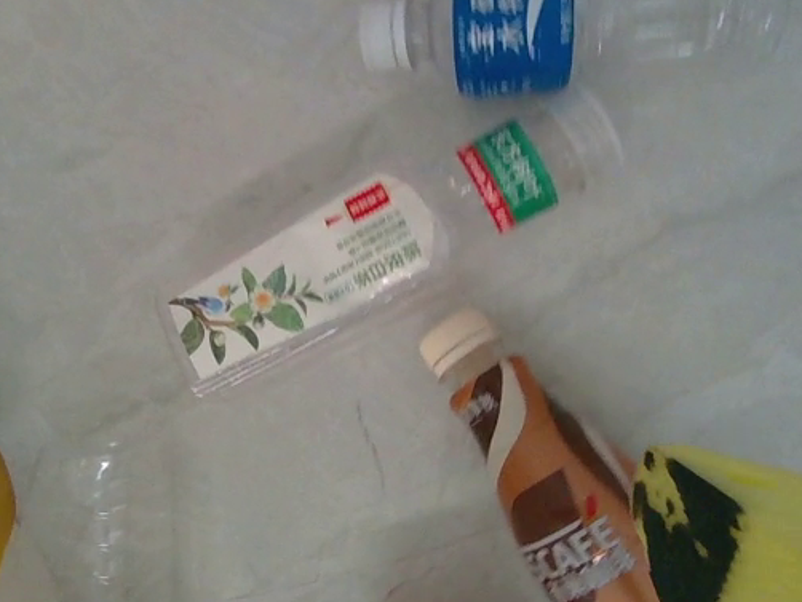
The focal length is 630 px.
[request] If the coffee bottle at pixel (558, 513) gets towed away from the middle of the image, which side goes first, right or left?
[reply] Right.
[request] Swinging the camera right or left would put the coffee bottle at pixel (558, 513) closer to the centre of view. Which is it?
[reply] Right.
